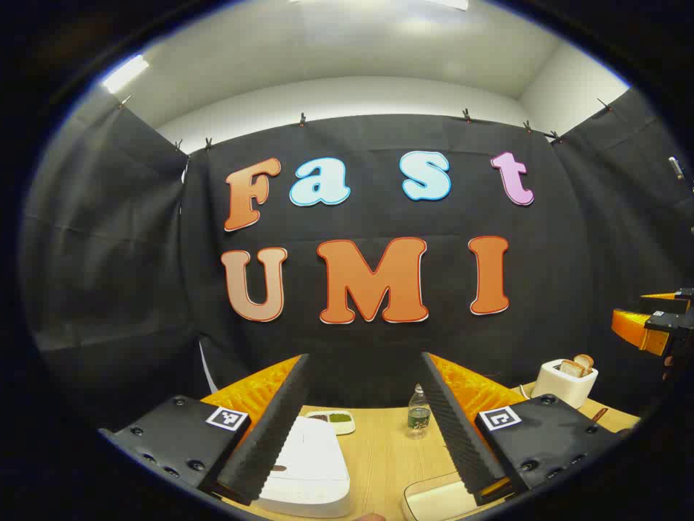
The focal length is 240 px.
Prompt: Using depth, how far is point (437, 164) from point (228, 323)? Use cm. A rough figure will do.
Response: 113 centimeters

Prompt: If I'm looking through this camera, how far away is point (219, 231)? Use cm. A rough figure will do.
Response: 90 centimeters

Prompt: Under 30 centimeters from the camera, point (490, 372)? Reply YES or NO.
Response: NO

